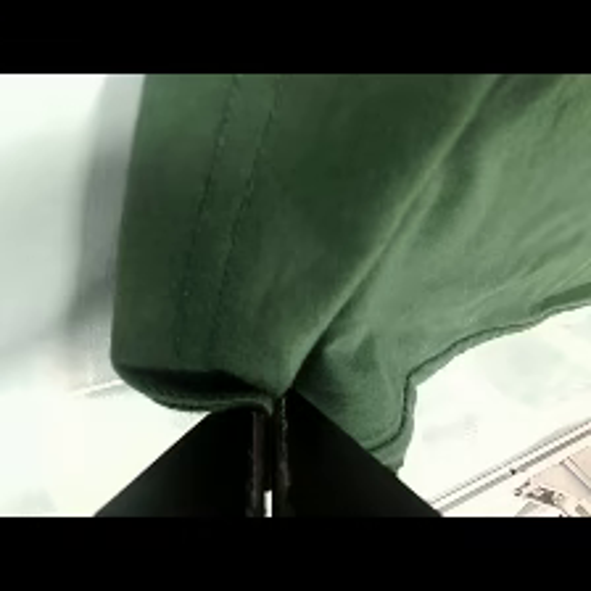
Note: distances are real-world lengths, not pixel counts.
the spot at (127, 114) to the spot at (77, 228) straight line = 2.5cm
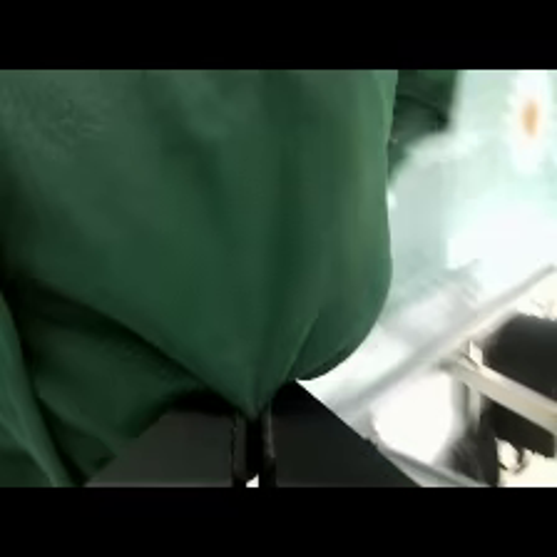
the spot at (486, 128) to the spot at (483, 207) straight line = 7.9cm
